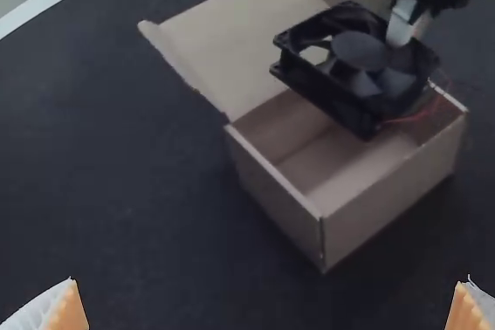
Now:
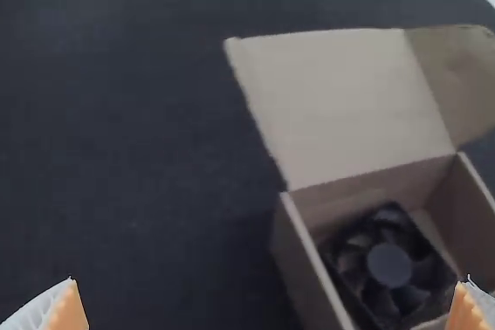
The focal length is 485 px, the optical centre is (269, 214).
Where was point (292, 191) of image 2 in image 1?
[234, 122]
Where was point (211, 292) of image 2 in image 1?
[204, 237]
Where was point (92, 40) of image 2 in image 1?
[50, 88]
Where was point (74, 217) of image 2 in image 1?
[77, 224]
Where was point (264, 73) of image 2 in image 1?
[181, 46]
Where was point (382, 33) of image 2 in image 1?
out of view
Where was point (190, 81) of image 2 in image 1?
[139, 87]
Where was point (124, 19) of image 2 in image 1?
[70, 63]
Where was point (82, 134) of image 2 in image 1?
[64, 160]
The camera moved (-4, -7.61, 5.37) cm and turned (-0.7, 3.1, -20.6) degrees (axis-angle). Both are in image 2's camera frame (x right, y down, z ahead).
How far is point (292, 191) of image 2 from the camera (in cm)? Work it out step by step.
In image 1: (234, 122)
Lens distortion: small
Without the rotation = (234, 122) rotated by (0.7, -3.1, 20.6) degrees = (244, 104)
Shift in y = 104 - 191 = -87 px
Pixels from centre = 104 - 214 = -110 px
Depth = (focal length · move down - pixels from centre · move ahead) / shift = (485 · (-7.61) - (-110) · 5.37) / (-87) = (-3690.85 - (-590.7)) / (-87) = -3100.15 / (-87) = 35.6 cm
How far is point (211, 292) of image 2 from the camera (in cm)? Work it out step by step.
In image 1: (204, 237)
Lens distortion: small
Without the rotation = (204, 237) rotated by (0.7, -3.1, 20.6) degrees = (175, 202)
Shift in y = 202 - 292 = -90 px
Pixels from centre = 202 - 214 = -12 px
Depth = (focal length · move down - pixels from centre · move ahead) / shift = (485 · (-7.61) - (-12) · 5.37) / (-90) = (-3690.85 - (-64.44)) / (-90) = -3626.41 / (-90) = 40.3 cm
